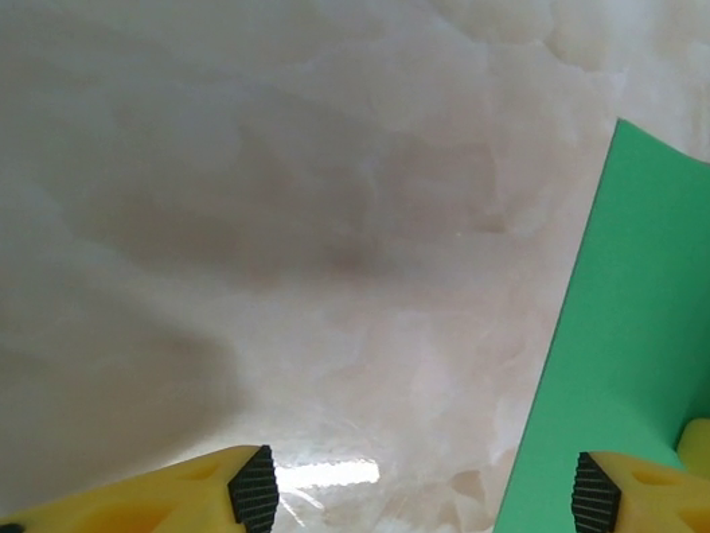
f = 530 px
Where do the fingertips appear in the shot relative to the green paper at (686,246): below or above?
below
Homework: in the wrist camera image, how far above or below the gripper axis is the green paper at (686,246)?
0.7 cm up
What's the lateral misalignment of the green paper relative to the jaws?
8.5 cm to the right
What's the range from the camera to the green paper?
17.2 cm
